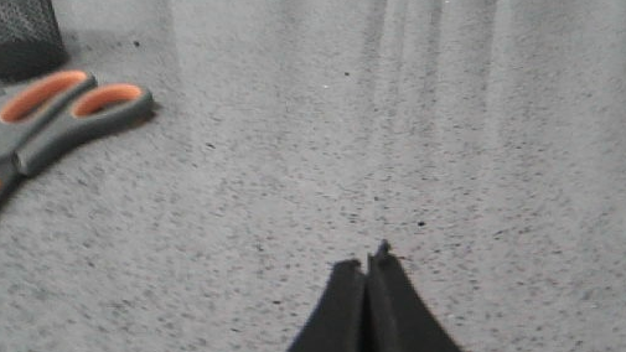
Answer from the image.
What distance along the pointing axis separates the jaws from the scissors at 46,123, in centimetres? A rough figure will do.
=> 21 cm.
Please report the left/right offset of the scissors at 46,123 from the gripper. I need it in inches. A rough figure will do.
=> Left 7 in.
